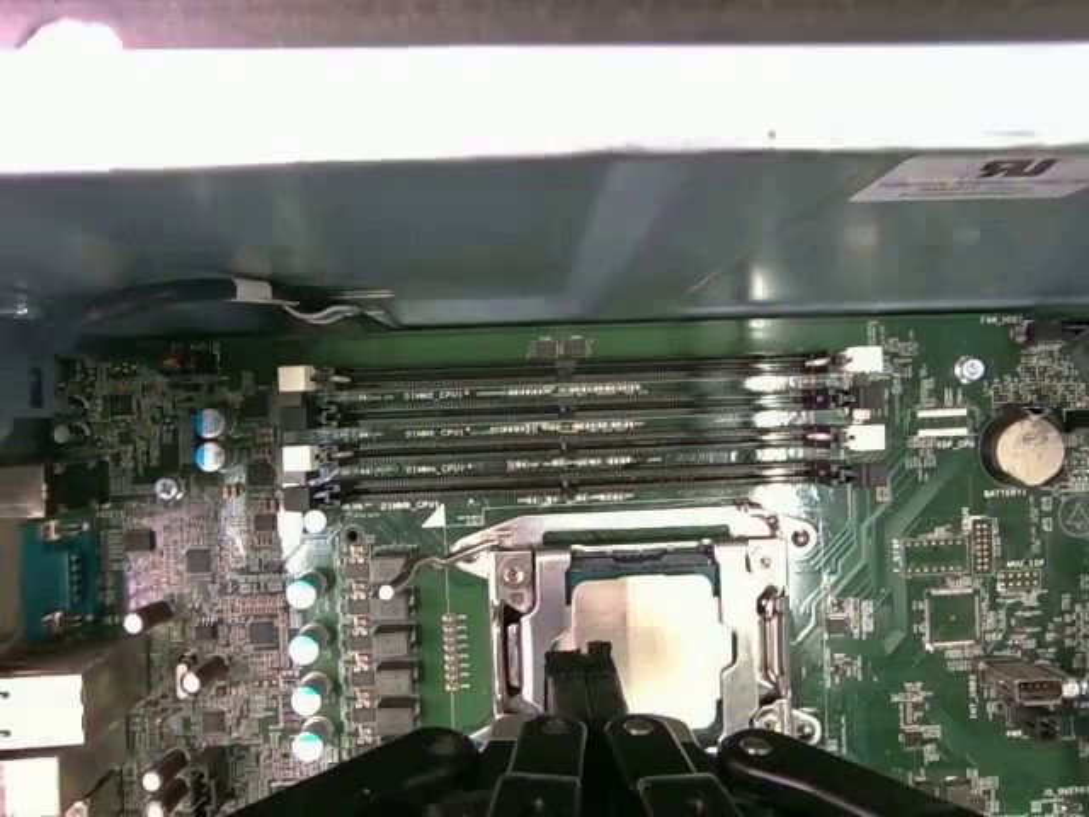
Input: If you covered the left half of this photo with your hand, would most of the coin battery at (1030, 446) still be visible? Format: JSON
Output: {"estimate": "yes"}
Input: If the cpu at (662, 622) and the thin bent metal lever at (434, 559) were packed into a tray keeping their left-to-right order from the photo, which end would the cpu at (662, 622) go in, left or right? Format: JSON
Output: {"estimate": "right"}
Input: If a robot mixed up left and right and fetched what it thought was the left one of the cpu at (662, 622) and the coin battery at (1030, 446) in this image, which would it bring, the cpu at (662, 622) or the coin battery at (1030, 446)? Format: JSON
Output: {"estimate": "the coin battery"}
